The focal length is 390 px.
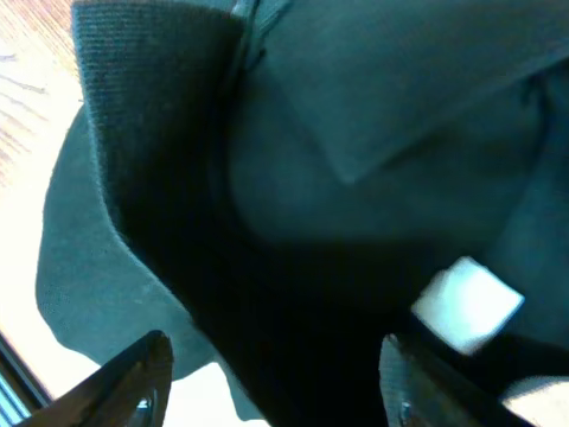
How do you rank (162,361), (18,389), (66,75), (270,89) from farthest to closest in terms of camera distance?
(18,389)
(66,75)
(270,89)
(162,361)

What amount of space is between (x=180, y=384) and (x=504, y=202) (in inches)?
8.86

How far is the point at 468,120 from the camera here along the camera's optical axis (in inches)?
5.93

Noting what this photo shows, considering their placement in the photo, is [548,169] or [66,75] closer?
[548,169]

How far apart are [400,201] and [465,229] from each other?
0.029 m

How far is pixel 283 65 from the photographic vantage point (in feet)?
0.566

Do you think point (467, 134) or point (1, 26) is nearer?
point (467, 134)

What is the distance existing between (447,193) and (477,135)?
0.083 feet

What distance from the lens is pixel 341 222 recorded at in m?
0.178

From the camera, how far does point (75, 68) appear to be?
244 mm

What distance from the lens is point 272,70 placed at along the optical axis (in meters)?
0.176

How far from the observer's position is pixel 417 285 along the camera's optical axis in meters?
0.172

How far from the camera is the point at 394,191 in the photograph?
0.548ft

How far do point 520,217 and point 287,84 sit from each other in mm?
111

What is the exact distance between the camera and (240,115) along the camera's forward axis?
18.3cm

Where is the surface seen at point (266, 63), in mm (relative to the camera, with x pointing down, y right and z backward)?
(-69, -8, -176)

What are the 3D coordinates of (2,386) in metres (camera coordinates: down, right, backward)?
(0.147, -0.240, -0.319)
